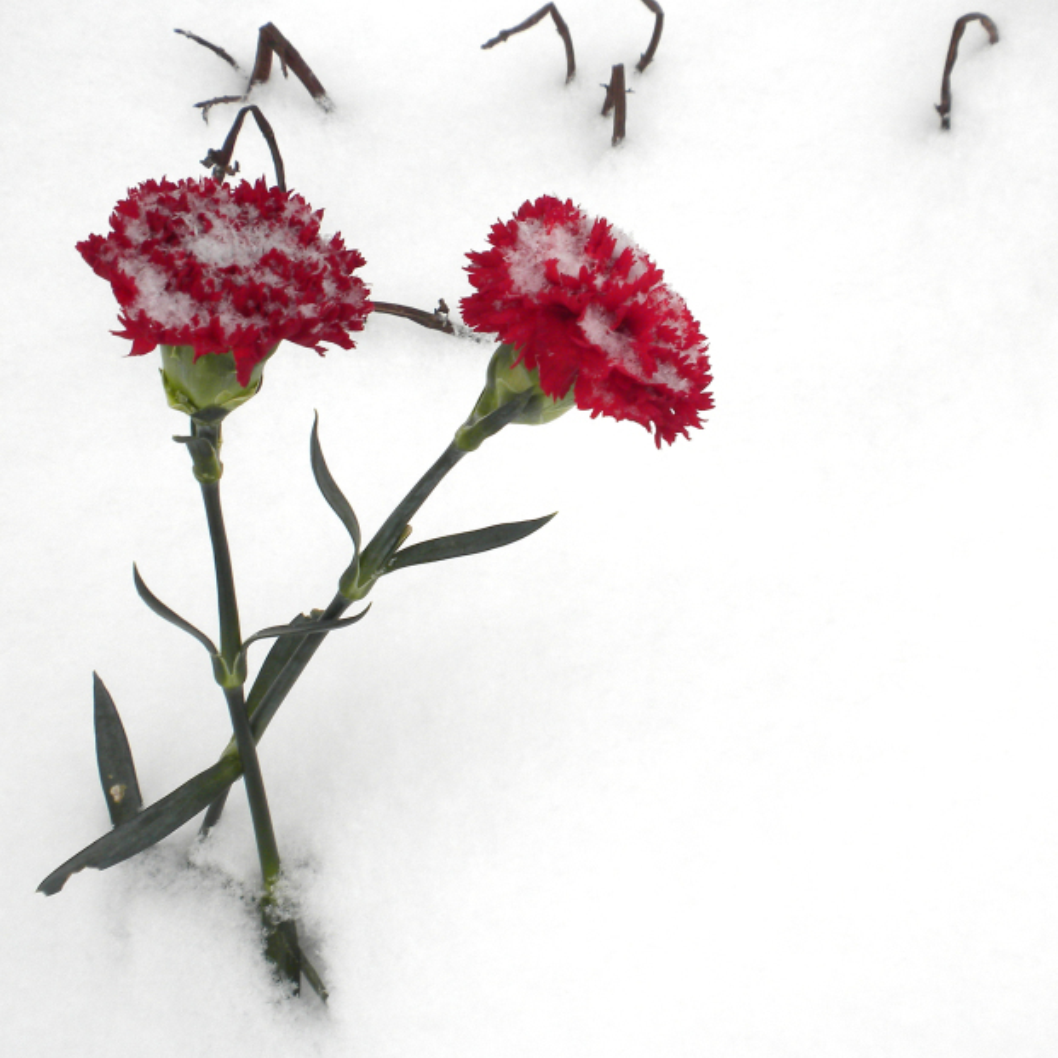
Determine the length of the red carnation flower near x=229, y=273. In cm, please. Roughly is fine.
Answer: 5 cm
Which is nearest the camera out of the red carnation flower near x=229, y=273 and the green stem near x=242, y=728?
Answer: The red carnation flower
